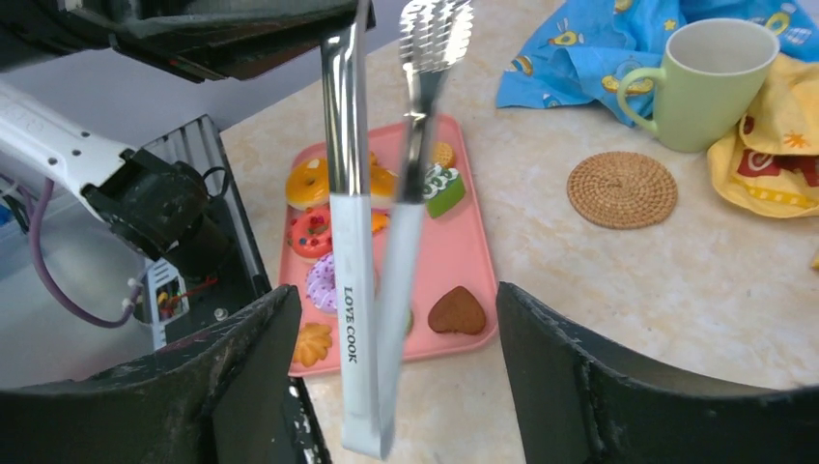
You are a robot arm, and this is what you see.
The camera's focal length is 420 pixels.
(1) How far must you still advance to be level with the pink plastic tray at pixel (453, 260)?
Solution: Approx. 16.7 cm
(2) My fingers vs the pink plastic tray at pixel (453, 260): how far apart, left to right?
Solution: 4.7 cm to the right
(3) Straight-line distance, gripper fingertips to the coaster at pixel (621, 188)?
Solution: Approx. 34.6 cm
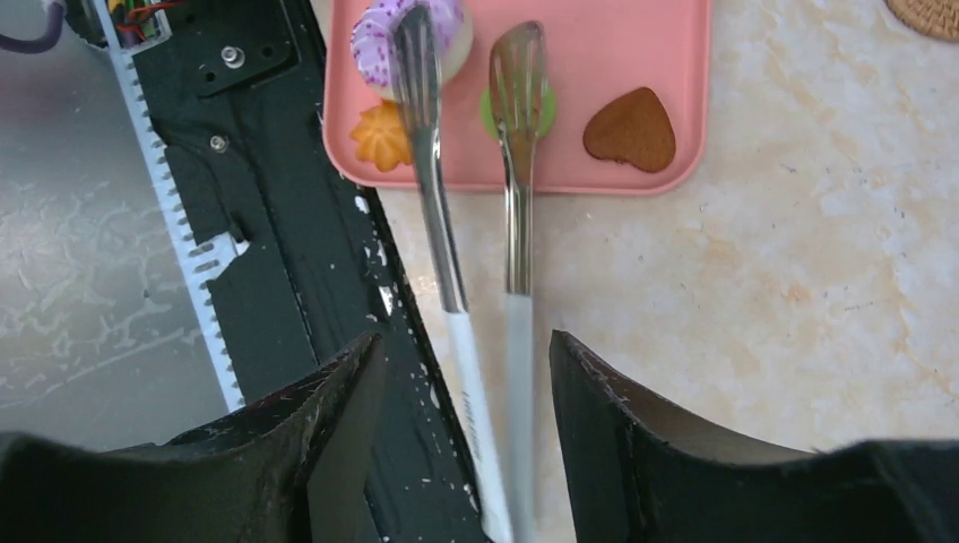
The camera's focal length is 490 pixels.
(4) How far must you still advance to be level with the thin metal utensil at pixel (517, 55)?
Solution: Approx. 18.4 cm
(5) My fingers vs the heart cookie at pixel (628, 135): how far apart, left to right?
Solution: 8.8 cm to the right
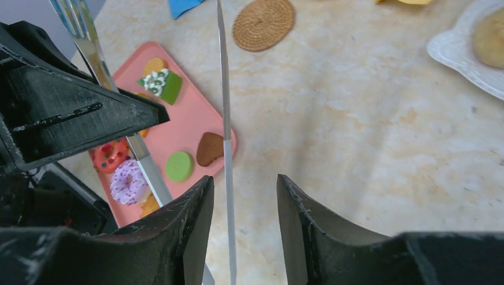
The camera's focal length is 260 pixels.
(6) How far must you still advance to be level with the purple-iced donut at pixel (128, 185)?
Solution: Approx. 11.4 cm
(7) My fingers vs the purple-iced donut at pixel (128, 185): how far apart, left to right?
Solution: 17.5 cm to the left
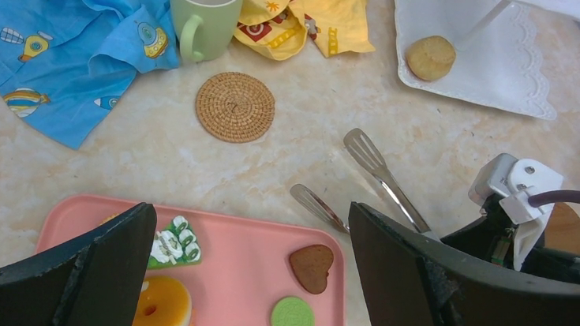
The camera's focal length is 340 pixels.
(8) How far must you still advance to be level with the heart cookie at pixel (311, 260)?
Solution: Approx. 7.5 cm
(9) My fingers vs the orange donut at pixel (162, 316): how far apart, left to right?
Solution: 7.2 cm to the left
